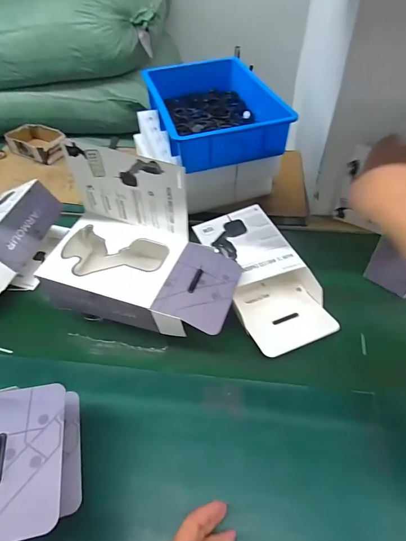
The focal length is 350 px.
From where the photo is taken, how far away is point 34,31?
1.533 m

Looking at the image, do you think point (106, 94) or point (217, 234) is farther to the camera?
point (106, 94)

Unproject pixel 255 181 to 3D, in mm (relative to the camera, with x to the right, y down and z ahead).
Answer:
(131, -223, 877)

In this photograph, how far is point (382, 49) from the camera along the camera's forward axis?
93.4 cm

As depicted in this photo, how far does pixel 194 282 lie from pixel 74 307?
23.0 cm

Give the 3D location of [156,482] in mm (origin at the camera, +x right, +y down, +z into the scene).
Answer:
(-70, 319, 523)

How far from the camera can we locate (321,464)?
50.4 centimetres

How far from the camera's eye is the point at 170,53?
2.200 m

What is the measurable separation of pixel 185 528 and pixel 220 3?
275.0cm

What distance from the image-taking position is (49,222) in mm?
778

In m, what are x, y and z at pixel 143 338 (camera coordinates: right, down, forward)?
(-0.108, 0.123, 0.627)

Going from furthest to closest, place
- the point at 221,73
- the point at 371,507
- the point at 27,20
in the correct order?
1. the point at 27,20
2. the point at 221,73
3. the point at 371,507

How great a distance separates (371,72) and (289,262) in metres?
0.726

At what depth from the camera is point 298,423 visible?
534mm

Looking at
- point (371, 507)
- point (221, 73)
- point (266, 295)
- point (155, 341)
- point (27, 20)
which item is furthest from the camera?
point (27, 20)

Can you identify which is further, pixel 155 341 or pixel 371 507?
pixel 155 341

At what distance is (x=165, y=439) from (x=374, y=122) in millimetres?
1034

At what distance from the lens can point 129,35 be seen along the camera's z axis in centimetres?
151.8

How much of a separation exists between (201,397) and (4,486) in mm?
304

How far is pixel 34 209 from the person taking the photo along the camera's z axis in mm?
752

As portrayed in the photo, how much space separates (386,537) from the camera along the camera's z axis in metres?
0.438

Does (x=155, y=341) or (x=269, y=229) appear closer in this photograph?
(x=155, y=341)

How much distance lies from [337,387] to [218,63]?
919 millimetres
